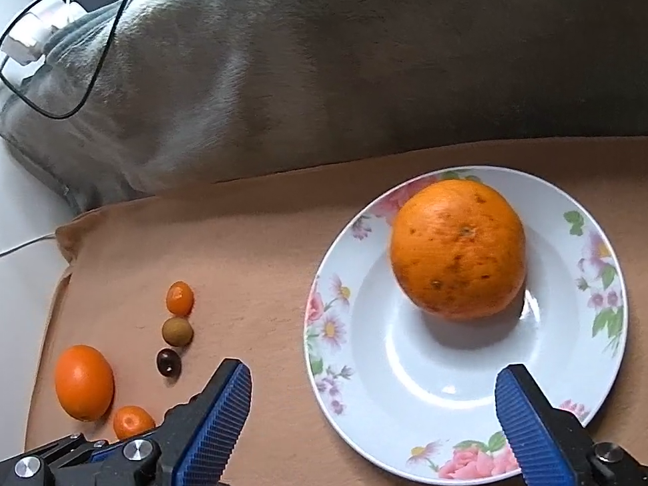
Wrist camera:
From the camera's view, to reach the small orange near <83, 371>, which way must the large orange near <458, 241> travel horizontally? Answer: left
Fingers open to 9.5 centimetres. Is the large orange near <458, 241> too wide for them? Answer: no
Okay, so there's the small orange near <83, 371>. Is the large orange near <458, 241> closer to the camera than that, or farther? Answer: closer
